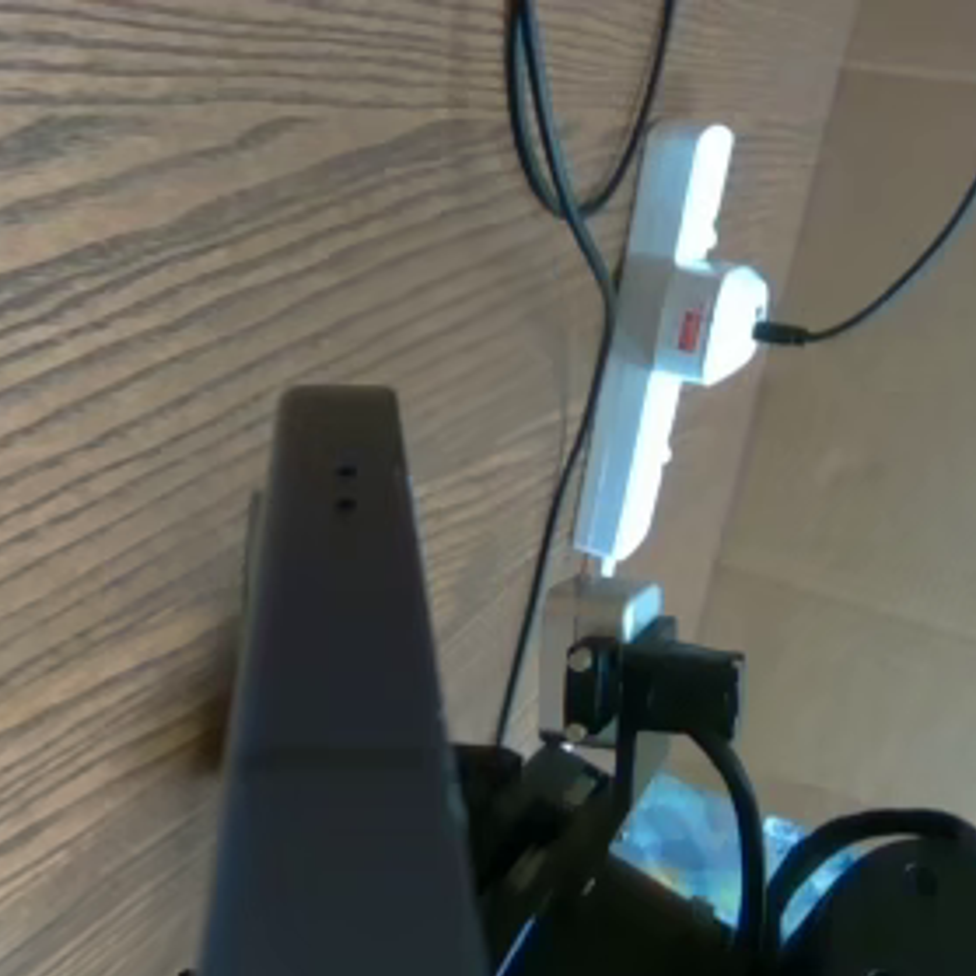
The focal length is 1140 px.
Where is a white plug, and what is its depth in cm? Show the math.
Position in the image: (690, 302)
Edge pixels: (649, 527), (724, 128)
Size in pixels = √((724 - 649)² + (527 - 128)²) = 406 px
Physical size ≈ 19.2 cm
Depth = focal length × physical size / size in pixels = 1140 × 19.2 / 406 = 53.9 cm
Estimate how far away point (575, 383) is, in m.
0.510
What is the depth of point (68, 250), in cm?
22.6
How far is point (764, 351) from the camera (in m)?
0.863
